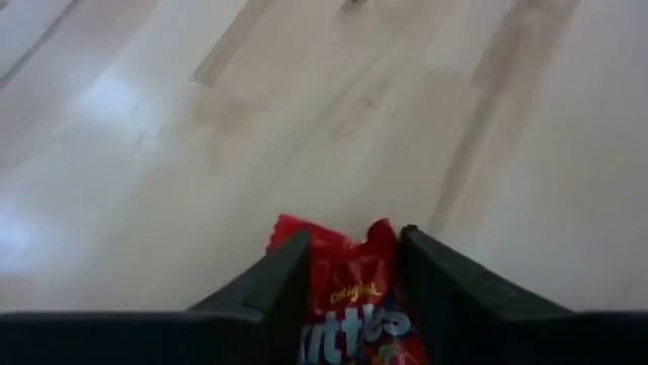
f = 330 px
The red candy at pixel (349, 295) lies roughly 19mm from the fingertips.
